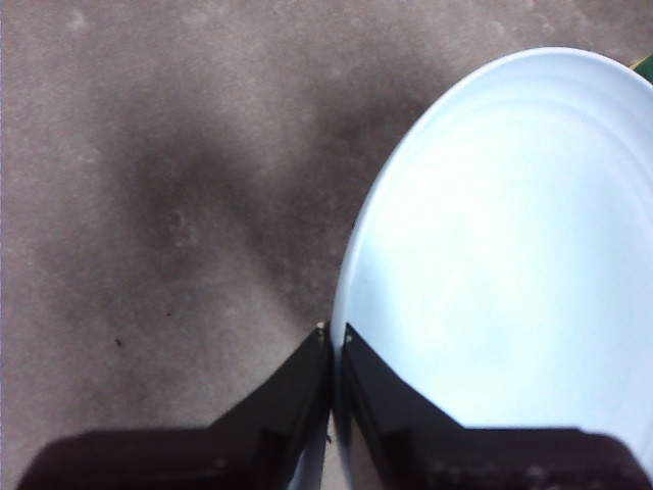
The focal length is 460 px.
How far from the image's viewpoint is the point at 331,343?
0.384 ft

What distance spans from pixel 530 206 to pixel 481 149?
0.111 feet

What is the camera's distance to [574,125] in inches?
7.26

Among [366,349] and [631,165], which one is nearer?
[366,349]

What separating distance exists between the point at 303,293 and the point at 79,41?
20.7 centimetres

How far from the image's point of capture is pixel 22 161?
0.263 m

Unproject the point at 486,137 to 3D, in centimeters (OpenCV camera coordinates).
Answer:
(5.6, -4.0, 17.2)

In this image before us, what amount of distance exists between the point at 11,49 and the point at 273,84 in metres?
0.157

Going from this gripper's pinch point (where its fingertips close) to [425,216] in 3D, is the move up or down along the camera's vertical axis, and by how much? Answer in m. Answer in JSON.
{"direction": "up", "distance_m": 0.037}

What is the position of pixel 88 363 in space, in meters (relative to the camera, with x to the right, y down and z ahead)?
(-0.129, 0.062, 0.245)

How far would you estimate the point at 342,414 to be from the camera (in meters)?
0.112

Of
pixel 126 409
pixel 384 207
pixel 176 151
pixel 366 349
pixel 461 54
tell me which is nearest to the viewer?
pixel 366 349

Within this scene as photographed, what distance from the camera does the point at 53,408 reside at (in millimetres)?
238

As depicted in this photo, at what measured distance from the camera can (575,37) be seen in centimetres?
34.9

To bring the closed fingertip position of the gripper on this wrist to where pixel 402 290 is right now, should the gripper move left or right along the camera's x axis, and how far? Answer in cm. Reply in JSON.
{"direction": "right", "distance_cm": 2.4}

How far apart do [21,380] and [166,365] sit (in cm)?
7.1

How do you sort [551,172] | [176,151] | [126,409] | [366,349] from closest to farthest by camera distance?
[366,349] < [551,172] < [126,409] < [176,151]

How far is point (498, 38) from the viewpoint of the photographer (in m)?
0.336

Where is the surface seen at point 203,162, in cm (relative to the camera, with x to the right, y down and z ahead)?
(-7.9, -5.0, 27.9)

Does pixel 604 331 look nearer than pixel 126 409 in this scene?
Yes

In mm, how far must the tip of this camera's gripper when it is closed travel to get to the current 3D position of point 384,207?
49

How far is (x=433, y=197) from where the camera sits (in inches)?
6.51

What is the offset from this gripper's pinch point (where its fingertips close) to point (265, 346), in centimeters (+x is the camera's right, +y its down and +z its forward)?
(-3.9, 3.0, 12.8)

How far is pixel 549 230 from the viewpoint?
19.0 cm

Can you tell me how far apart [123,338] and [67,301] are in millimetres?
36

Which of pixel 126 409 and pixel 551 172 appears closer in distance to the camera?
pixel 551 172

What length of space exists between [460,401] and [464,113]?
0.343 feet
